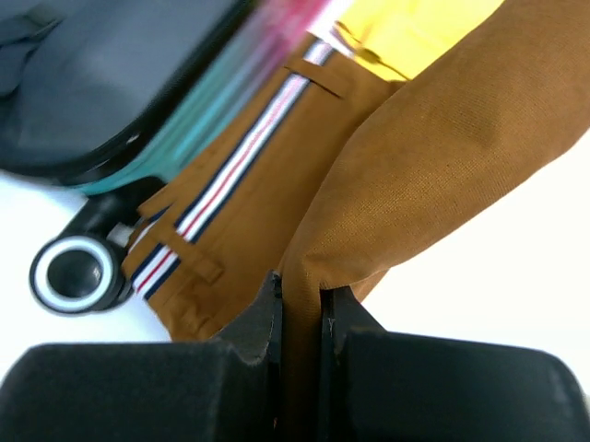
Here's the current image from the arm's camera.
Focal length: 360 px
[request] Pick the farther one: pixel (565,67) or the black wheel at pixel (74,273).
[reply] black wheel at pixel (74,273)
[request] Is the gap between the camera and pixel (273,92) smaller than 0.1 m? Yes or no?
[reply] no
[request] Distance of pixel (104,103) from the lens, in metres?
[reply] 0.279
[request] For my depth test, please say which of pixel (91,68) and pixel (236,203) is the farther object.
[reply] pixel (91,68)
